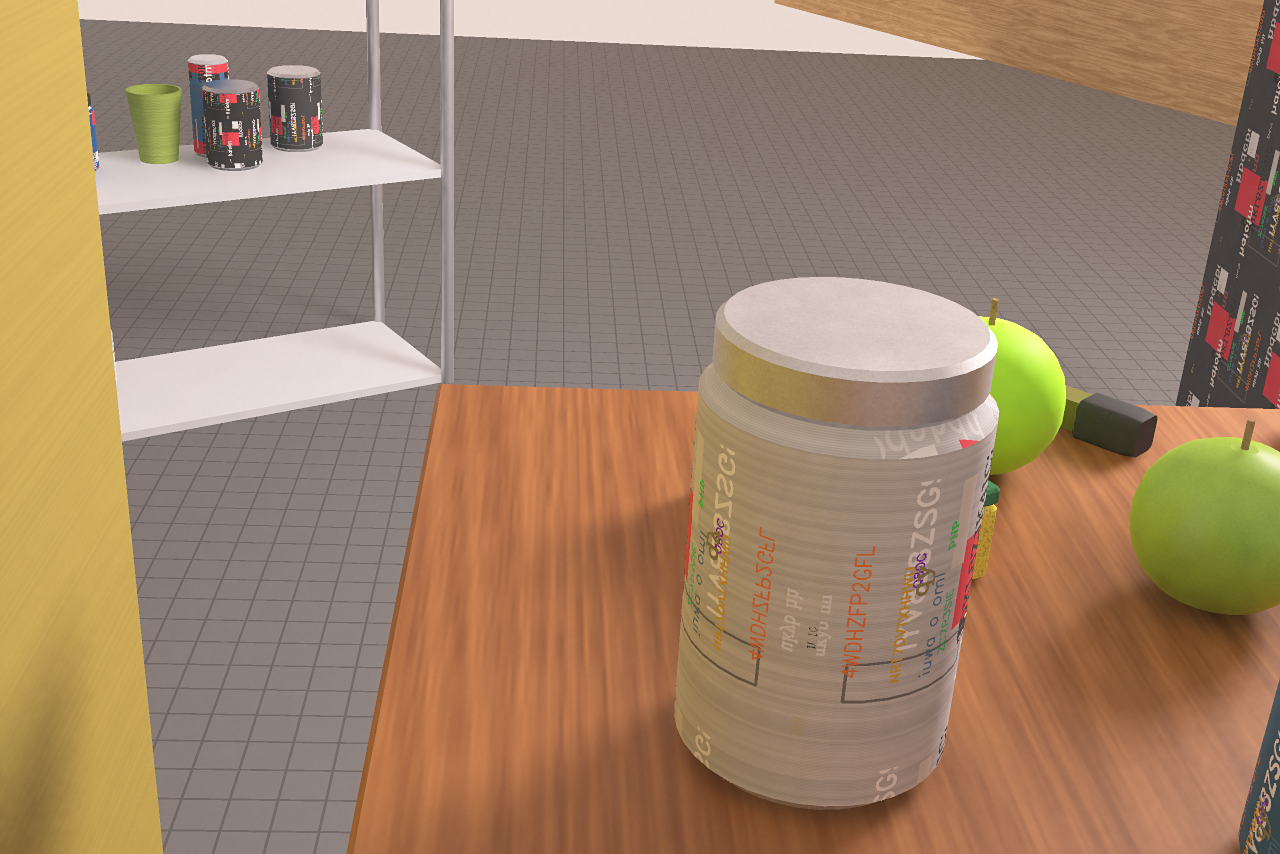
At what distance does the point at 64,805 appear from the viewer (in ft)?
1.937

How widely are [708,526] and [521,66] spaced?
4188mm

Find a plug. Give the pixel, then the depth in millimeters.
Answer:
(1108,422), 606 millimeters

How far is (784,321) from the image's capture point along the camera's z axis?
1.206 ft

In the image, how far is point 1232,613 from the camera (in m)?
0.485

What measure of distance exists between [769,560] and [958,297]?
2.426 meters

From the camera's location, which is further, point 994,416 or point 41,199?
point 41,199

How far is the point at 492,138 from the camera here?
3.600 metres

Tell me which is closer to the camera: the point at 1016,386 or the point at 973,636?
the point at 973,636

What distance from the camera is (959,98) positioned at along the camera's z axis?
169.92 inches

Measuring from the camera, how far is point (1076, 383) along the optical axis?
2362 mm

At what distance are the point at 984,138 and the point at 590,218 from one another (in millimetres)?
1334

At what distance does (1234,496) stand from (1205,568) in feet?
0.080

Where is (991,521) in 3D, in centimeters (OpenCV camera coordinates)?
(11.7, 3.1, 49.9)

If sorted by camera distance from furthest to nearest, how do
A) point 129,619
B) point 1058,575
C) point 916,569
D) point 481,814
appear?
point 129,619
point 1058,575
point 481,814
point 916,569

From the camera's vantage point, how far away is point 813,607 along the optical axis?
0.363 metres

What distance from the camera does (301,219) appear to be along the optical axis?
2.931 metres

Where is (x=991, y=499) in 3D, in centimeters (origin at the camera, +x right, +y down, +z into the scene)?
(11.6, 2.4, 49.5)
